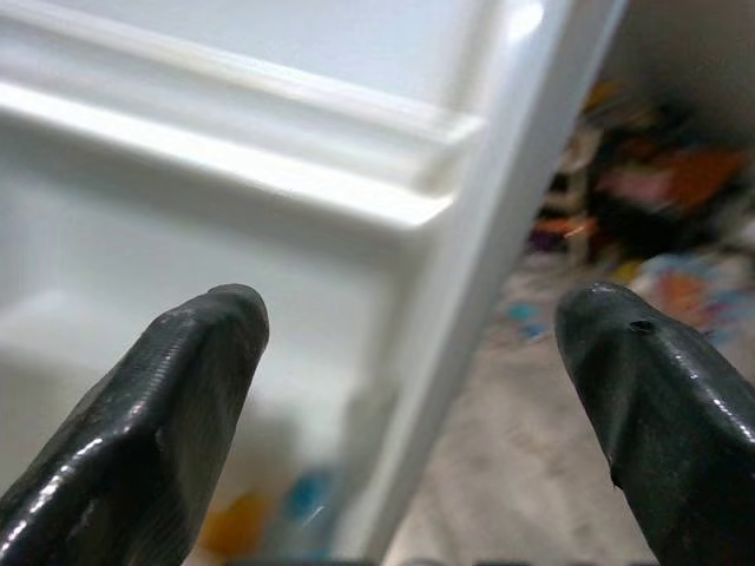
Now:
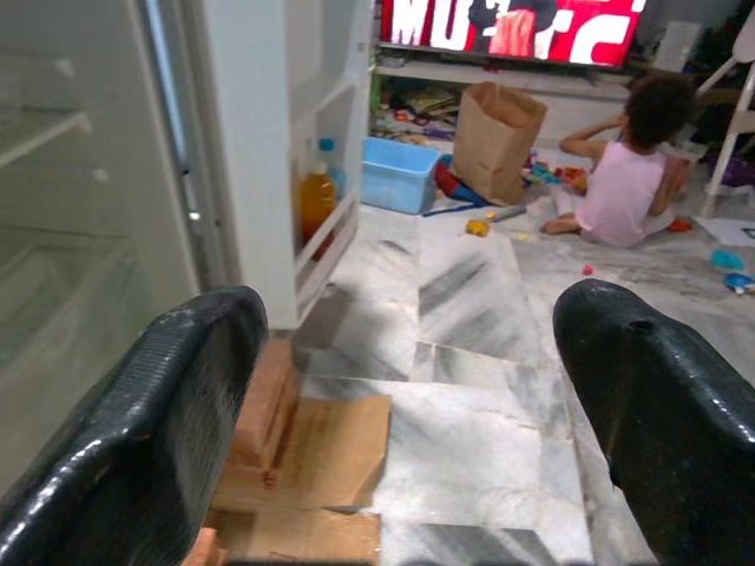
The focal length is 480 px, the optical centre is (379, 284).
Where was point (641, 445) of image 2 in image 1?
on the gripper
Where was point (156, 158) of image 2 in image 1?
out of view
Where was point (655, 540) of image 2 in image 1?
on the gripper
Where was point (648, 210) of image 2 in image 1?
hidden
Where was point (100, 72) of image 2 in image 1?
out of view
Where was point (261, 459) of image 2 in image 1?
out of view
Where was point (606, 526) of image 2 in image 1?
out of view
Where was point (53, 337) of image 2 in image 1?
out of view
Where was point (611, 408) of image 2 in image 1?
on the gripper
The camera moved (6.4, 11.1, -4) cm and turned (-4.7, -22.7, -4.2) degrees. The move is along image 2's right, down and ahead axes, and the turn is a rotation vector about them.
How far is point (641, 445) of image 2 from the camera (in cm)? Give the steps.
In image 1: it moves with the camera, so can't triangulate
Depth by eye ≈ 7.4 cm
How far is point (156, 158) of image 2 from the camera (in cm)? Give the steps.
In image 1: out of view, so can't triangulate
Depth by eye ≈ 59.4 cm
